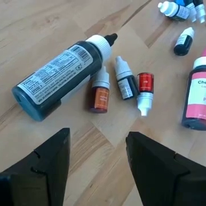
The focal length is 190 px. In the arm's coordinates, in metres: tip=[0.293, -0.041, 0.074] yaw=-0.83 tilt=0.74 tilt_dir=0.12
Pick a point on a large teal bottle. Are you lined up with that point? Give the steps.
Large teal bottle: pixel (59, 77)
Where the gripper would land if lowered straight down: (54, 142)
Gap right in the picture: about -0.011 m (measured parallel to the ground, though from here the point appears right of the landing spot)
Gap up in the picture: about 0.052 m
Picture right, in the arm's axes = (cos(yaw), sin(yaw)) = (cos(-0.83), sin(-0.83)) = (0.675, -0.738)
Picture up, in the arm's axes = (-sin(yaw), cos(yaw)) = (0.738, 0.675)
Move = gap right * picture right + gap up * picture up = -0.011 * (0.675, -0.738) + 0.052 * (0.738, 0.675) = (0.031, 0.043) m
Target = tip + move = (0.293, -0.041) + (0.031, 0.043) = (0.324, 0.002) m
Distance to move = sqrt(0.031^2 + 0.043^2) = 0.053 m
Lined up (within 0.02 m)? 0.053 >= 0.02, so no
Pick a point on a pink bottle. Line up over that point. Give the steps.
Pink bottle: pixel (201, 94)
Where the gripper would land if lowered straight down: (54, 142)
Gap right in the picture: about 0.176 m
Gap up in the picture: about 0.062 m
Picture right, in the arm's axes = (cos(yaw), sin(yaw)) = (cos(-0.83), sin(-0.83)) = (0.675, -0.738)
Picture up, in the arm's axes = (-sin(yaw), cos(yaw)) = (0.738, 0.675)
Move = gap right * picture right + gap up * picture up = 0.176 * (0.675, -0.738) + 0.062 * (0.738, 0.675) = (0.165, -0.088) m
Target = tip + move = (0.293, -0.041) + (0.165, -0.088) = (0.458, -0.129) m
Distance to move = sqrt(0.165^2 + (-0.088)^2) = 0.187 m
Lined up to begin with (within 0.02 m)? 0.187 >= 0.02, so no
